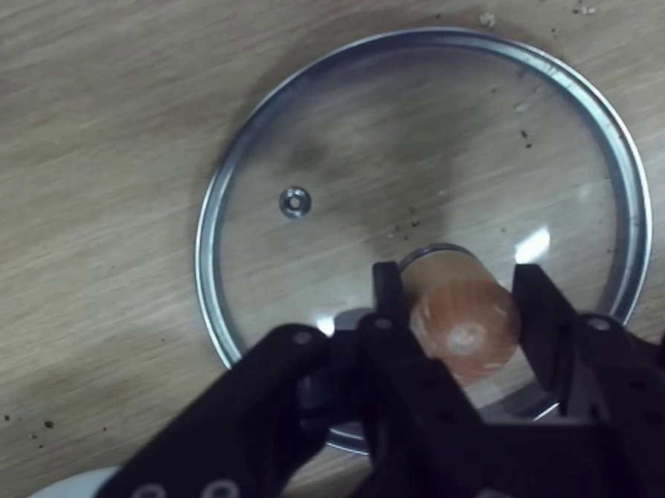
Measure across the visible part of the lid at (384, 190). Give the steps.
True size ~ 15.9 cm
Edge pixels: (202, 211), (639, 161)
Apparent size = sqrt((639 - 202)**2 + (211 - 161)**2) = 440 px
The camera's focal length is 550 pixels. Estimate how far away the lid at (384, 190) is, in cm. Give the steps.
Depth = focal length * true size / apparent size = 550 * 15.9 / 440 = 19.9 cm
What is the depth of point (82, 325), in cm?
20.5
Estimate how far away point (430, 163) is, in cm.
19.5
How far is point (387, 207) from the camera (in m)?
0.20
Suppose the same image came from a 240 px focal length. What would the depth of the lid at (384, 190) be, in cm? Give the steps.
Depth = focal length * true size / apparent size = 240 * 15.9 / 440 = 8.7 cm
